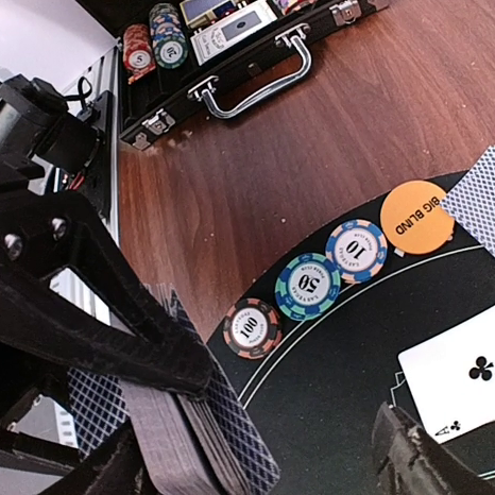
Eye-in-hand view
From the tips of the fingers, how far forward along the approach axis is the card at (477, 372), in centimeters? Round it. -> Still 6 centimeters.
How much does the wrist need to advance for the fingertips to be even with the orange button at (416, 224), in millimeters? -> 134 millimeters ahead.
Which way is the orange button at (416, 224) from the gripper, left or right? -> Looks like right.
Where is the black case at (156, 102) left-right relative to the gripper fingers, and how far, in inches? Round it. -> Close to 4 inches to the left.
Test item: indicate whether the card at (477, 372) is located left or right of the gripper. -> It's right for the card at (477, 372).
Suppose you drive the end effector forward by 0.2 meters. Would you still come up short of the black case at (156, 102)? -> Yep.
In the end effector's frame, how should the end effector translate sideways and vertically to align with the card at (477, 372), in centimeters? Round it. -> Go 12 centimeters to the right and 5 centimeters down.
